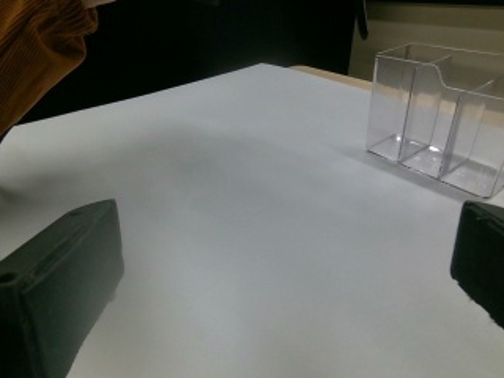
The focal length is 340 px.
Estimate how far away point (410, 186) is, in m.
0.309
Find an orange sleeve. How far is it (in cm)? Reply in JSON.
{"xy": [18, 37], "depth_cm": 28.1}
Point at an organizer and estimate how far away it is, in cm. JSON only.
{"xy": [457, 98], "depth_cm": 26.9}
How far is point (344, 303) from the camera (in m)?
0.211
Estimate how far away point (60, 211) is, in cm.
30.9
